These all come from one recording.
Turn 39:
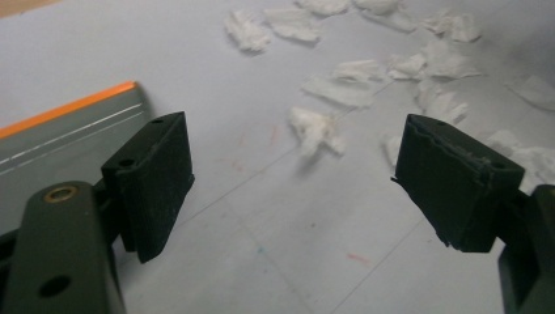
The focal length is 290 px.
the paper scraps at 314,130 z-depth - 20.7 centimeters
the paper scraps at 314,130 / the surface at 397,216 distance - 8.0 centimeters
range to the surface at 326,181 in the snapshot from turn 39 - 19.4 centimeters
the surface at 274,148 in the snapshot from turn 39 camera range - 20.7 centimeters
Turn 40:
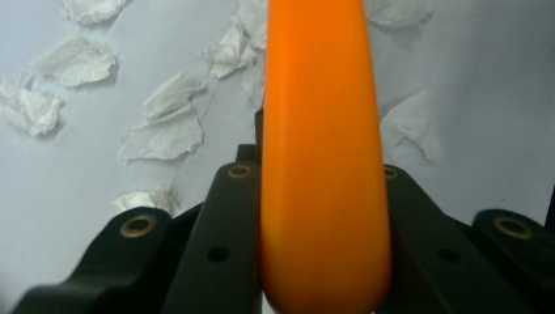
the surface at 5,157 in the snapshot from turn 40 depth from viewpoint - 20.6 centimeters
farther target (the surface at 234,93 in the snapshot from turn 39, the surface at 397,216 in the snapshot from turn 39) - the surface at 234,93 in the snapshot from turn 39
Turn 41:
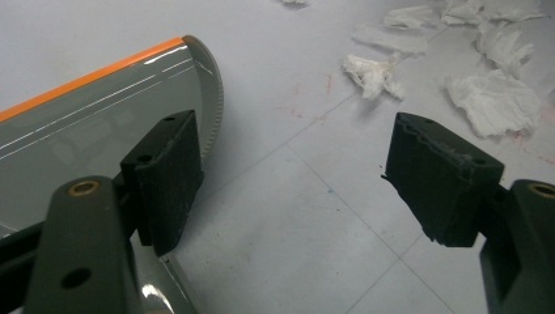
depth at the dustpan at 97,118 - 19.5 centimeters
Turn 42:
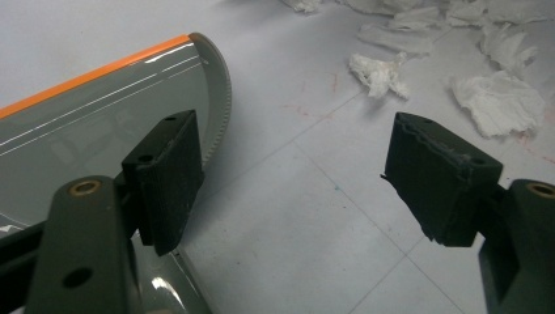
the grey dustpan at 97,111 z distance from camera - 19.5 centimeters
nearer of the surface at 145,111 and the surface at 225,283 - the surface at 225,283
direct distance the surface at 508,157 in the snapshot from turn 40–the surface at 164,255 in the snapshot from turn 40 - 18.1 centimeters
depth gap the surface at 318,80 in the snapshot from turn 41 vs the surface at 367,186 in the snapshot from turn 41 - 4.3 centimeters
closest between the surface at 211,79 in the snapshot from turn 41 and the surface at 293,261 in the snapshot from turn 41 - the surface at 293,261 in the snapshot from turn 41
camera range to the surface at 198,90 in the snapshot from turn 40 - 19.3 centimeters
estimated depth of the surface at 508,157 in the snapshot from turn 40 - 15.6 centimeters
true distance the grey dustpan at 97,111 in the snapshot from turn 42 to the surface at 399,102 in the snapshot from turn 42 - 21.1 centimeters
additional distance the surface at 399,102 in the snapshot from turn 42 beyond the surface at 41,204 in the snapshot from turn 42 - 3.7 centimeters
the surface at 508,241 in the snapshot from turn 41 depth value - 6.6 centimeters
